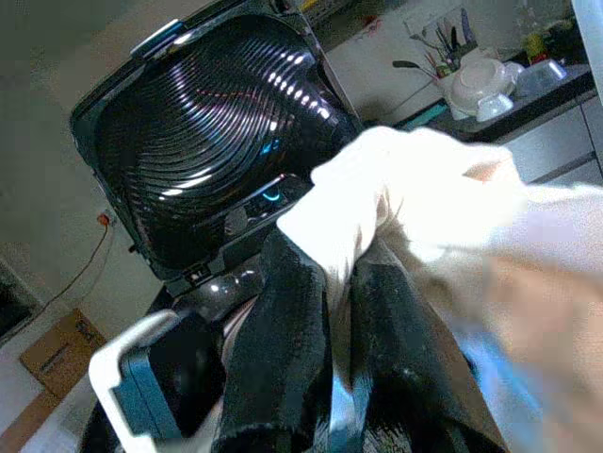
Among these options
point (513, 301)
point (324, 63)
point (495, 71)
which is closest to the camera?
point (513, 301)

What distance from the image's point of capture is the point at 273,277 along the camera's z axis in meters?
0.070

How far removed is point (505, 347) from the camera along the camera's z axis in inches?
3.25

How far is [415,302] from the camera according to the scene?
6.7cm

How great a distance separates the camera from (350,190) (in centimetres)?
8.3

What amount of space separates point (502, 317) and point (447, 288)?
1.4cm

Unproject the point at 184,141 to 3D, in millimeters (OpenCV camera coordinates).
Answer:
(-208, -145, 687)

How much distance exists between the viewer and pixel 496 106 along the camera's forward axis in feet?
3.305

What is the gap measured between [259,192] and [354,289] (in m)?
0.645

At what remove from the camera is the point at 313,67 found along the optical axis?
625 millimetres

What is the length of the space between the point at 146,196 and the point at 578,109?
3.154 feet

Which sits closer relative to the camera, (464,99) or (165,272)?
(165,272)

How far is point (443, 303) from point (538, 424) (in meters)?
0.030

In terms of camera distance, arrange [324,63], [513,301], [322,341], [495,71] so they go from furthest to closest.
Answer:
[495,71] → [324,63] → [513,301] → [322,341]

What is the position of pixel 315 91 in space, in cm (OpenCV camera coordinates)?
(2.6, -21.7, 63.1)

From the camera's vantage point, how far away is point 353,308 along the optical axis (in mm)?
72

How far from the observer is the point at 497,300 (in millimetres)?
87

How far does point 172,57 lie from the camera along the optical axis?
67.1 cm

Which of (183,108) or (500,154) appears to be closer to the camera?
(500,154)

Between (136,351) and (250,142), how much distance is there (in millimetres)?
578

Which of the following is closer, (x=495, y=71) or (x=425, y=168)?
(x=425, y=168)

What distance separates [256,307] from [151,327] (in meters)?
0.099

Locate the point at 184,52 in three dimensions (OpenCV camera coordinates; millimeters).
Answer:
(-203, -297, 667)
